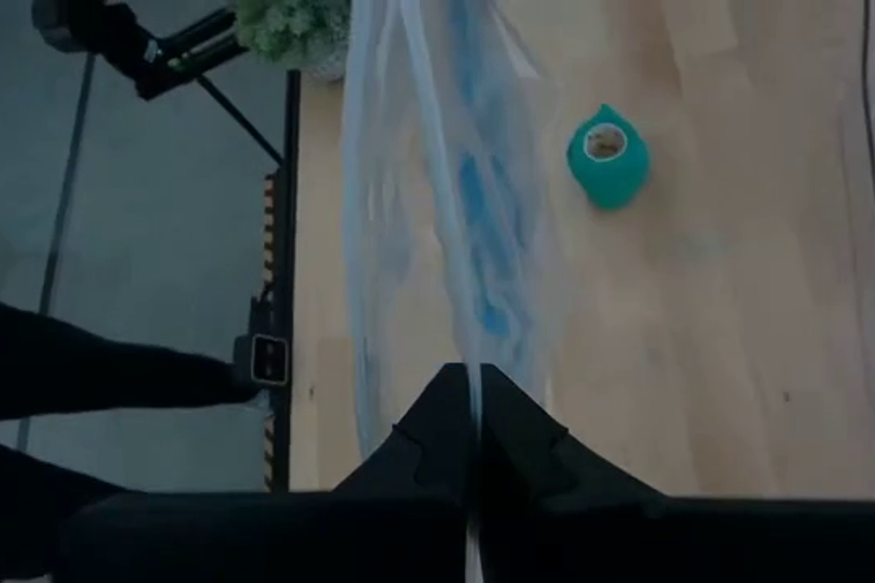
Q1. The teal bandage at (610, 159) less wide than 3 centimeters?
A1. No

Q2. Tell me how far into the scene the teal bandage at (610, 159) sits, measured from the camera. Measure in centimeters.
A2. 36.3 centimeters

